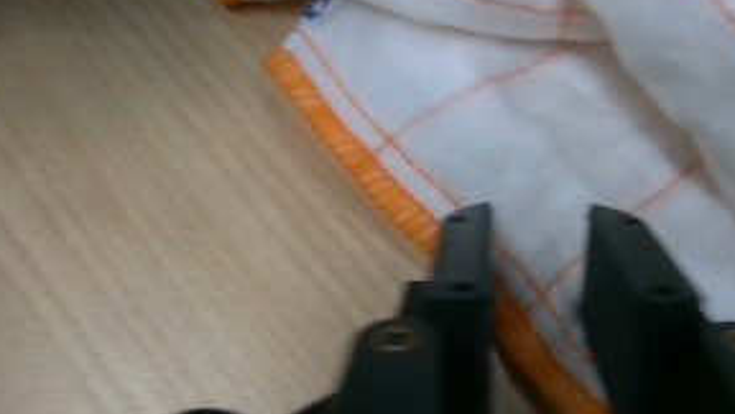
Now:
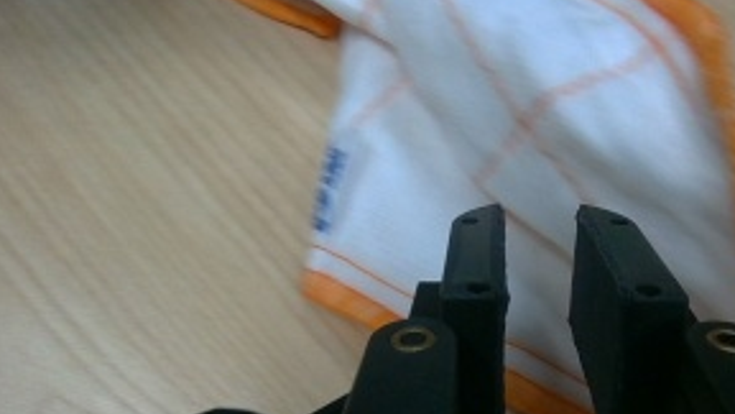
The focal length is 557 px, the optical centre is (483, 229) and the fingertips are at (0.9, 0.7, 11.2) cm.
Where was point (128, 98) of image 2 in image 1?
[198, 109]
